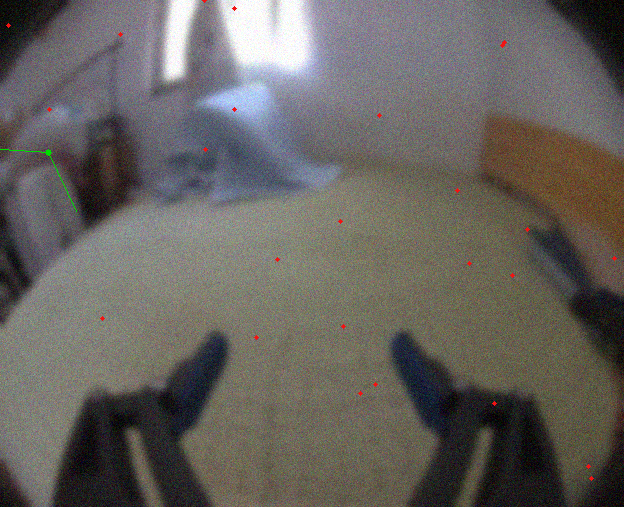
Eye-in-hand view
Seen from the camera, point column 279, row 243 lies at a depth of 425 millimeters.
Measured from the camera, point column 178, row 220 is 540 millimeters away.
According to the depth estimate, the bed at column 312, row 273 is 352 millimeters from the camera.
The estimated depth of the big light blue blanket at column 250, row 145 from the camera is 740 millimeters.
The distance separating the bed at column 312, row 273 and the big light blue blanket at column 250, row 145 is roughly 617 millimeters.
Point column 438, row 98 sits 935 millimeters from the camera.
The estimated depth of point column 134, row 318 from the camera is 267 millimeters.
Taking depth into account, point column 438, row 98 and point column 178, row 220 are 1378 millimeters apart.
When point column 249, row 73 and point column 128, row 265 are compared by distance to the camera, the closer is point column 128, row 265.
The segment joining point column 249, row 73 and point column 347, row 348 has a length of 1277 millimeters.
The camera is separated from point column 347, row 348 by 241 millimeters.
